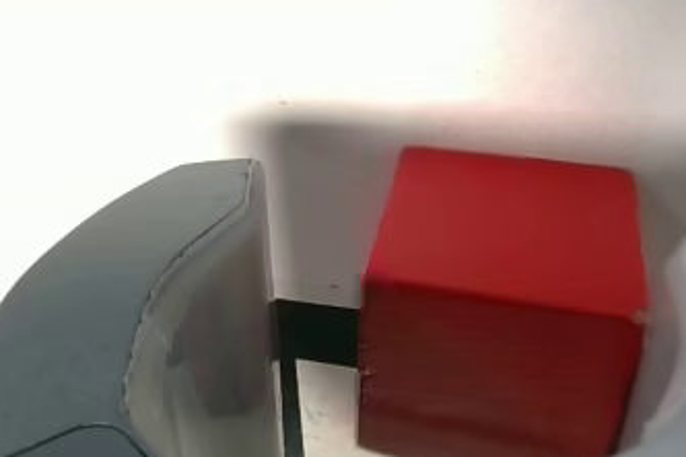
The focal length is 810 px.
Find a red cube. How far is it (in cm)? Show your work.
Pixel: (501, 318)
Opposite edges: (363, 300), (641, 332)
Apparent span = √((641 − 363)² + (332 − 300)²) = 280 px
Actual span ≈ 3.8 cm
Depth = focal length × actual span ÷ apparent span = 810 × 3.8 ÷ 280 = 11.0 cm
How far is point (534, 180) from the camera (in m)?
0.134
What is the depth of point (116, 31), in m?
0.152
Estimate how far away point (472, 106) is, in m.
0.139
